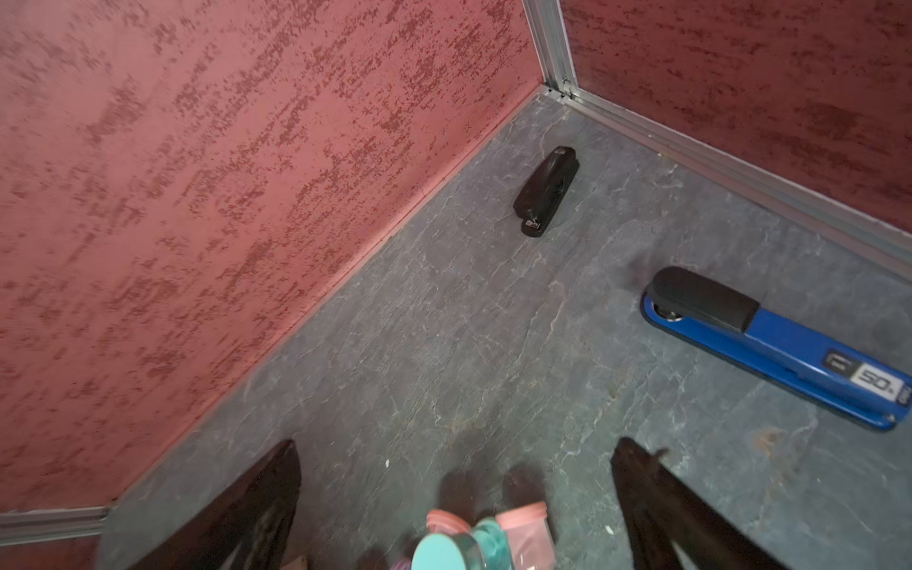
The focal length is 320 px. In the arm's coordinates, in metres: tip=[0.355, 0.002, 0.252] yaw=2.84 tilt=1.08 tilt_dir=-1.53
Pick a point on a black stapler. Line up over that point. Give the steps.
Black stapler: at (546, 186)
Where the gripper would land: (602, 474)
Gap right in the image ≈ 0.003 m
Gap up in the image ≈ 0.270 m
Image right, in the arm's axes = (cos(yaw), sin(yaw)) = (cos(2.84), sin(2.84)) = (-0.955, 0.297)
Image up, in the arm's axes = (-sin(yaw), cos(yaw)) = (-0.297, -0.955)
Move = gap right · image right + gap up · image up = 0.003 · (-0.955, 0.297) + 0.270 · (-0.297, -0.955) = (-0.083, -0.257) m
Goal = tip + move = (0.355, 0.002) + (-0.083, -0.257) = (0.272, -0.255) m
Distance to move = √((-0.083)² + (-0.257)²) = 0.270 m
Lined up before the move (within 0.02 m)? 0.270 ≥ 0.02, so no
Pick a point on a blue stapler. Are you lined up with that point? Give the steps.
Blue stapler: at (714, 317)
Where the gripper would land: (602, 474)
Gap right in the image ≈ 0.104 m
Gap up in the image ≈ 0.091 m
Image right, in the arm's axes = (cos(yaw), sin(yaw)) = (cos(2.84), sin(2.84)) = (-0.955, 0.297)
Image up, in the arm's axes = (-sin(yaw), cos(yaw)) = (-0.297, -0.955)
Move = gap right · image right + gap up · image up = 0.104 · (-0.955, 0.297) + 0.091 · (-0.297, -0.955) = (-0.126, -0.056) m
Goal = tip + move = (0.355, 0.002) + (-0.126, -0.056) = (0.229, -0.054) m
Distance to move = √((-0.126)² + (-0.056)²) = 0.138 m
Lined up (within 0.02 m)? 0.138 ≥ 0.02, so no
